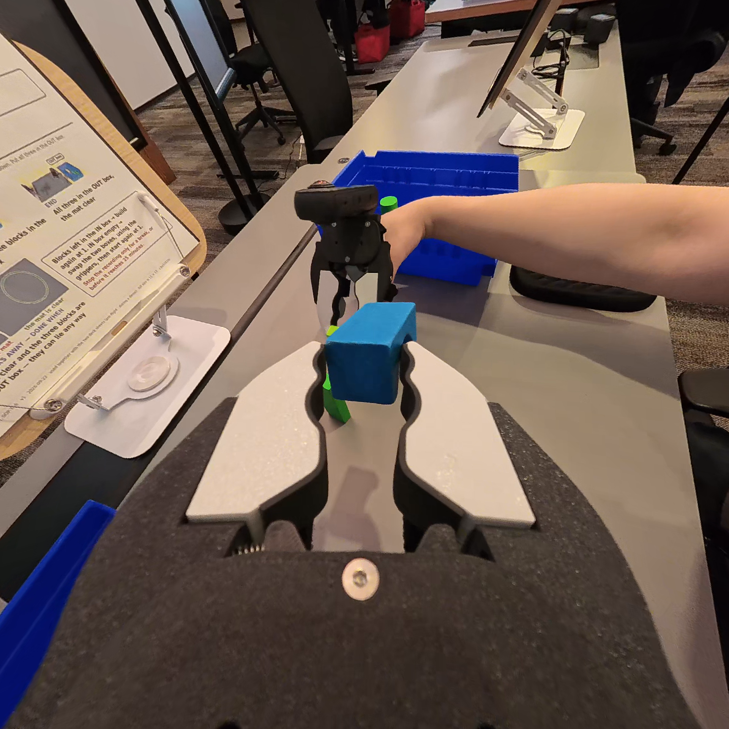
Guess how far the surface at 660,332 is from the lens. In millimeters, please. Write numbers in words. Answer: three hundred ninety-four millimetres
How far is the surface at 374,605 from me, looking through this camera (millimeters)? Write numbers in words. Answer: forty-six millimetres
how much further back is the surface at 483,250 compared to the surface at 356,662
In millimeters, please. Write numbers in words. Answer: three hundred forty-three millimetres
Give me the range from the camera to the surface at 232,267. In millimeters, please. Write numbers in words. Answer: six hundred three millimetres
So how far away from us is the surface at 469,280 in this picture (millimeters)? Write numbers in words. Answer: four hundred seventy-seven millimetres
